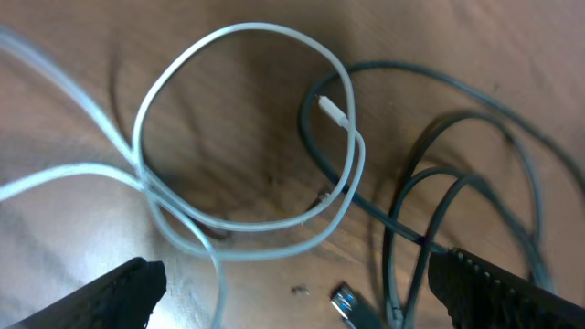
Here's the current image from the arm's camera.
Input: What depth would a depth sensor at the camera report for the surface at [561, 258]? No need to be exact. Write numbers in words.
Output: twenty-three centimetres
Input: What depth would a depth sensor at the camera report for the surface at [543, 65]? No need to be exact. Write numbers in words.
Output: twenty-two centimetres
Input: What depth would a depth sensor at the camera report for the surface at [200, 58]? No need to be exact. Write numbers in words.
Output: fifteen centimetres
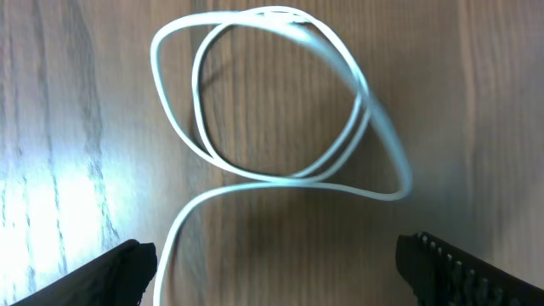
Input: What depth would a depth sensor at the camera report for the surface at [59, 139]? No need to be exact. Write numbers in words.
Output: fourteen centimetres
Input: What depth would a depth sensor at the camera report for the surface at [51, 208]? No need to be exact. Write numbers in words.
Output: fourteen centimetres
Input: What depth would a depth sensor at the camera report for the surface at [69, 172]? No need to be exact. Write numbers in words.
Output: fourteen centimetres
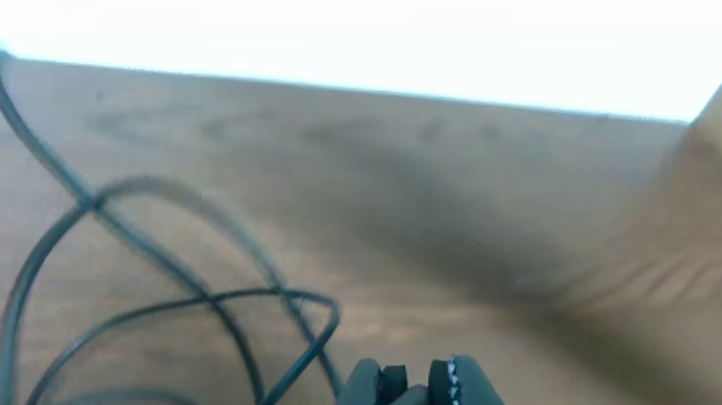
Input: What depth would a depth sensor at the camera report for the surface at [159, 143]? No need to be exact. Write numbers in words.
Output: fifty centimetres
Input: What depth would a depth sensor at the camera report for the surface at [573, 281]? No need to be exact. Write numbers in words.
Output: fifty centimetres
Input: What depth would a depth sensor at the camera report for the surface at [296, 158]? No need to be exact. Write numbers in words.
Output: fifty-three centimetres
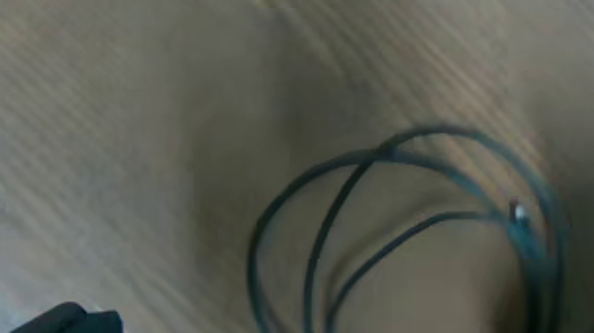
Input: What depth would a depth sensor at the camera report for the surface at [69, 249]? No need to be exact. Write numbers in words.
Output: thirty-four centimetres
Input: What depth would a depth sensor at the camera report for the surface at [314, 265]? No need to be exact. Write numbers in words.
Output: thirty-eight centimetres
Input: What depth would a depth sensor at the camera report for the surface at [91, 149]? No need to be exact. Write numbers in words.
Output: thirty-six centimetres
